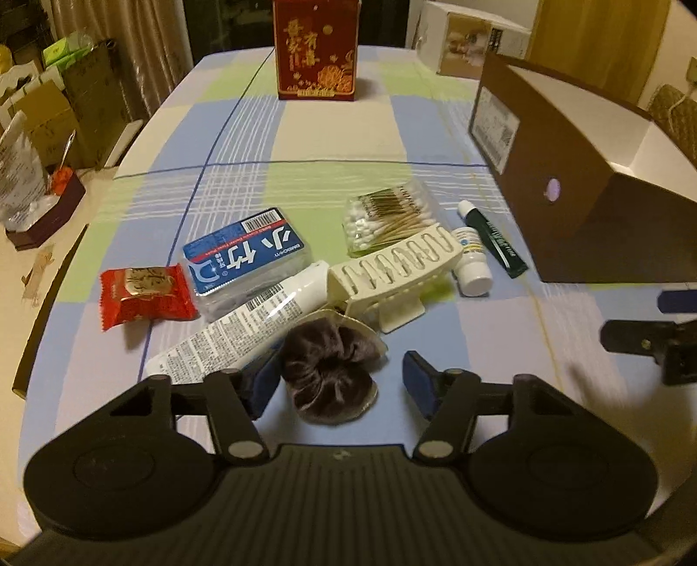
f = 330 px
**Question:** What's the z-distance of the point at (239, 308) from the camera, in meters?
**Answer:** It's about 0.196 m away.

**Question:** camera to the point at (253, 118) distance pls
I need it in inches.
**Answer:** It's about 14.7 in away.

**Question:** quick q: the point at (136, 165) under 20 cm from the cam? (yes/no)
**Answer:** no

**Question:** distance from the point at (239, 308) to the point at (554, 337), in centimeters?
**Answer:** Around 22.8 cm, point to point.

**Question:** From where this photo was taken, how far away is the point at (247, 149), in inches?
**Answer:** Somewhere near 13.0 in.

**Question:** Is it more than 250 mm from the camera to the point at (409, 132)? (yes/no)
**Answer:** yes

